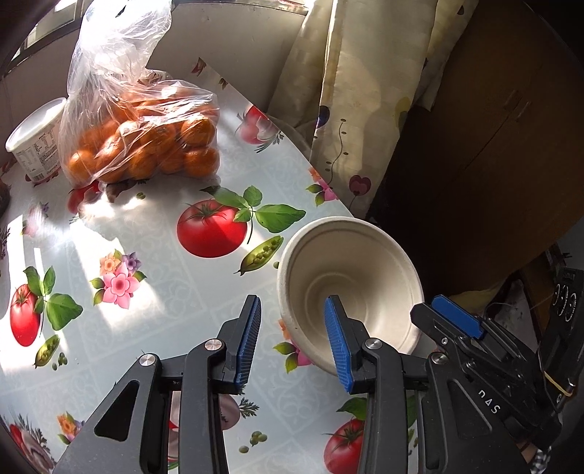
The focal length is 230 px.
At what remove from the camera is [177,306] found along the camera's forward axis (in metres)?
0.16

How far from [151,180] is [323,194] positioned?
19.6cm

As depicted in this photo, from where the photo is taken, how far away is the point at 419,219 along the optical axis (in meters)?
0.76

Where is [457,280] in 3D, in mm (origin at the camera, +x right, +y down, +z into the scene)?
(661, 147, 697)

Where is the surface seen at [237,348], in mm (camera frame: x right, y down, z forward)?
(-20, 39, 76)

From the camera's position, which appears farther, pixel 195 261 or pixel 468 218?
pixel 468 218

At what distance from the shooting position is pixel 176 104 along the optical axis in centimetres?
19.0

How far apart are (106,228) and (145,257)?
0.06 metres

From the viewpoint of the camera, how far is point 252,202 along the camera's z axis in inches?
9.18

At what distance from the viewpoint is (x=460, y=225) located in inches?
24.81

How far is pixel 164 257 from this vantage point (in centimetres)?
17.6

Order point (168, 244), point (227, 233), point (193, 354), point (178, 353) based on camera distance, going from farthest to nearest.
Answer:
point (227, 233)
point (168, 244)
point (178, 353)
point (193, 354)

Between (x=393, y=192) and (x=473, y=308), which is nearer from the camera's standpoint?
(x=473, y=308)

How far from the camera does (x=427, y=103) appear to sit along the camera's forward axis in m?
0.54

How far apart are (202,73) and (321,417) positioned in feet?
1.72

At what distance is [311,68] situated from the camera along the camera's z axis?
1.270 feet

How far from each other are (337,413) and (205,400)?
152 millimetres

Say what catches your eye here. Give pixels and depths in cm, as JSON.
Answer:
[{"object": "fruit-print tablecloth", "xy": [146, 233], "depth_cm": 18.1}]
